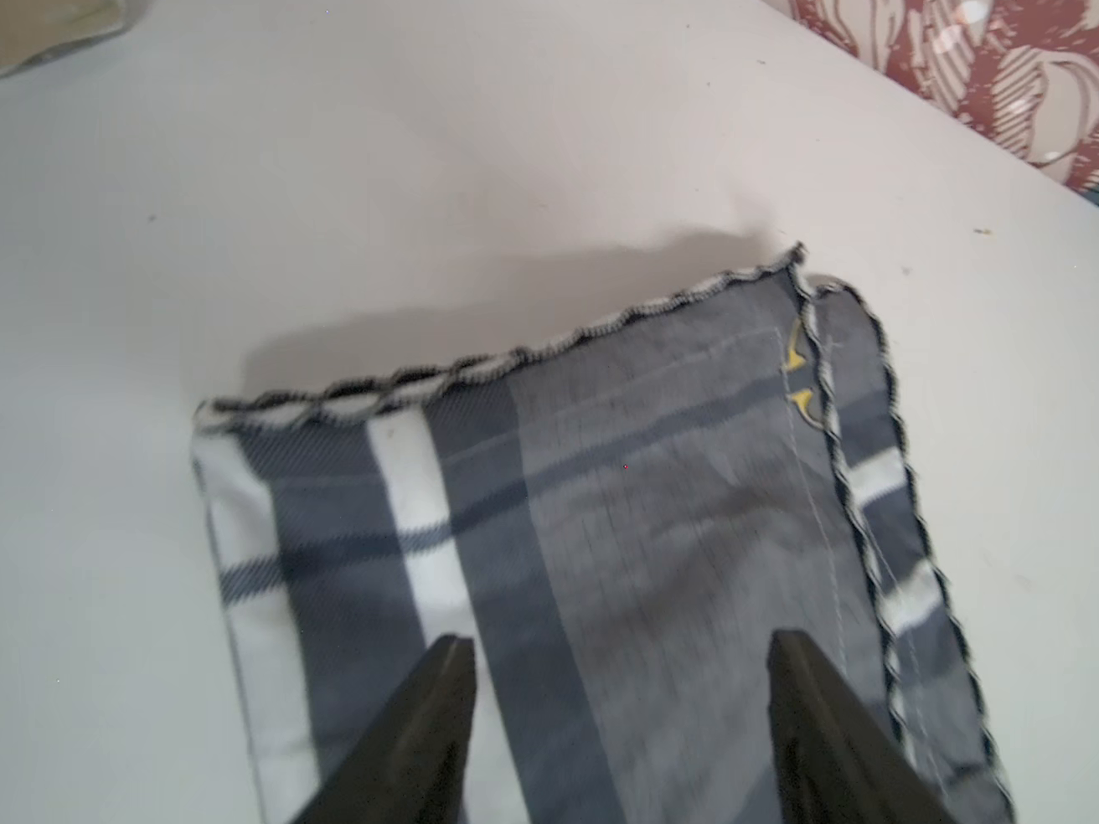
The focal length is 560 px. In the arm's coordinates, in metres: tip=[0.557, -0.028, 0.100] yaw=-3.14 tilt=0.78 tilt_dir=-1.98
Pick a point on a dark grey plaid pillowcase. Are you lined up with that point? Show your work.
Dark grey plaid pillowcase: pixel (593, 504)
Going straight down, the gripper lands at: (527, 576)
Offset right in the image ≈ 0.019 m
Offset up in the image ≈ 0.019 m
Image right, in the arm's axes = (cos(yaw), sin(yaw)) = (cos(-3.14), sin(-3.14)) = (-1.000, -0.002)
Image up, in the arm's axes = (-sin(yaw), cos(yaw)) = (0.002, -1.000)
Move = offset right * image right + offset up * image up = 0.019 * (-1.000, -0.002) + 0.019 * (0.002, -1.000) = (-0.019, -0.019) m
Goal = tip + move = (0.557, -0.028) + (-0.019, -0.019) = (0.538, -0.047) m
Distance to move = sqrt((-0.019)^2 + (-0.019)^2) = 0.027 m
Lined up (within 0.02 m)? 0.027 >= 0.02, so no
